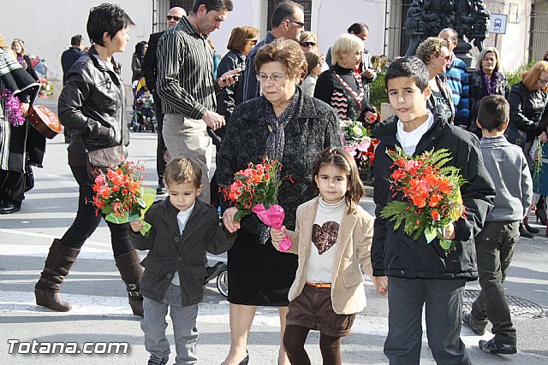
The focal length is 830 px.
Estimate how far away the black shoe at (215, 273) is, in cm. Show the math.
Edge pixels: (203, 282), (226, 265)
Physical size parallel to the image plane ≈ 22.7 cm
Apparent size = √((226 - 203)² + (282 - 265)²) = 29 px
Depth = focal length · physical size / apparent size = 830 · 22.7 / 29 = 649.7 cm
